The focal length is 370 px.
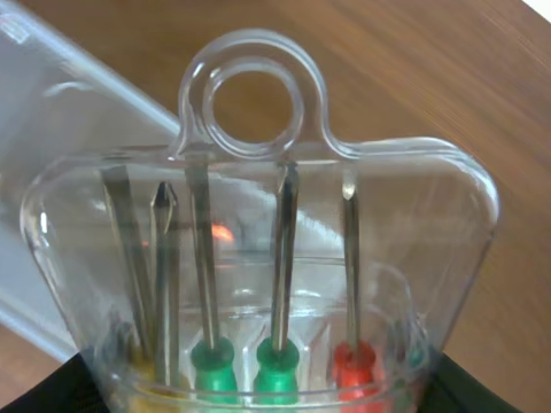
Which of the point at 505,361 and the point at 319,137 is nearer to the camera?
the point at 319,137

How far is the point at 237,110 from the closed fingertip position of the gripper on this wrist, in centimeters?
29.4

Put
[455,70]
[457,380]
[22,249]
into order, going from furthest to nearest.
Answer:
[455,70] > [22,249] > [457,380]

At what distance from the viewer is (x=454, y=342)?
1.257 feet

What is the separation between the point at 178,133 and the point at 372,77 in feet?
0.64

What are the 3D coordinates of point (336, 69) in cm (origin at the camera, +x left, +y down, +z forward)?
(-5.9, -13.3, 36.2)

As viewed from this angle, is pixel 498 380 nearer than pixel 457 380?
No

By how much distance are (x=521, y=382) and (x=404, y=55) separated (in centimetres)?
35.1

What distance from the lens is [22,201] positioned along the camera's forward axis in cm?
34.6

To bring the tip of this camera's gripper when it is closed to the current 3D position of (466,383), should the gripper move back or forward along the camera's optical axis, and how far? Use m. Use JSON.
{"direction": "back", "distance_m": 0.030}

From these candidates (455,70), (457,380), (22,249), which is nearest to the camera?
(457,380)

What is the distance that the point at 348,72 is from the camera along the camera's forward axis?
0.36 meters

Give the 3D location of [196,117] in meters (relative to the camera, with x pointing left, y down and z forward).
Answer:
(0.076, -0.086, 0.354)

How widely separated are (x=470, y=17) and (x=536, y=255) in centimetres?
24.5

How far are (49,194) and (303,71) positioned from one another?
27.2cm

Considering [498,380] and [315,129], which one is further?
[498,380]

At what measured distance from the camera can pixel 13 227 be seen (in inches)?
13.64

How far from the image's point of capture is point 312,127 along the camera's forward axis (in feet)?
1.19

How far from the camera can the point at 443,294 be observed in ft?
1.26

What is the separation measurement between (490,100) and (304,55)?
0.19 meters

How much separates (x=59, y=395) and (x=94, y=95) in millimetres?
347

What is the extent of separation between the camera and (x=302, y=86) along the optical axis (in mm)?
361

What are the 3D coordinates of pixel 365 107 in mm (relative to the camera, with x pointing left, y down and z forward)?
(-87, -97, 366)

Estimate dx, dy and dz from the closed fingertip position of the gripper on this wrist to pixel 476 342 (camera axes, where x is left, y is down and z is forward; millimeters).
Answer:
(-209, 103, 291)

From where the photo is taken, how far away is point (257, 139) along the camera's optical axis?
0.36 meters

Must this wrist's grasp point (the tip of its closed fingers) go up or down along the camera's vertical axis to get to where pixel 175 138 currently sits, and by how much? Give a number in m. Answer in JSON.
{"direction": "up", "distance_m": 0.100}

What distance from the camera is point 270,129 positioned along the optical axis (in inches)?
14.21
